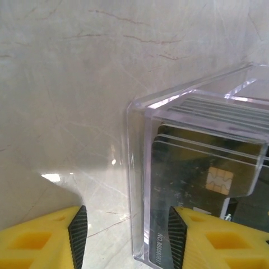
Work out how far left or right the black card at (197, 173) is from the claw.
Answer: right by 26 millimeters
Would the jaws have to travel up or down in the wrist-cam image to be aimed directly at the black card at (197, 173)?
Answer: up
